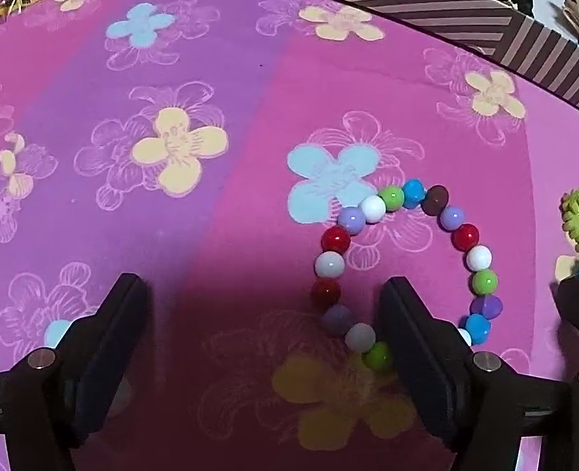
### I need to know if the point at column 345, row 314 is closer than 9 cm to the camera. Yes or no?
no

### I need to know if the point at column 515, row 271 is closer than 6 cm to the camera. Yes or no?
no

### I need to know if the point at column 560, row 309 is closer than 23 cm to the camera. Yes or no?
yes

### I need to know if the point at column 64, row 251 is closer than 5.5 cm to the camera. Yes or no?
no

### I need to know if the point at column 174, row 352 is closer than 6 cm to the camera. Yes or no?
no

### I need to know if the point at column 259, row 210 is closer than 8 cm to the camera. Yes or no?
no

### What is the direct line distance between the point at column 378, row 431 and the point at column 174, row 352?
about 7 cm

### Need depth of the point at column 378, row 431 from the camera.
about 11 cm

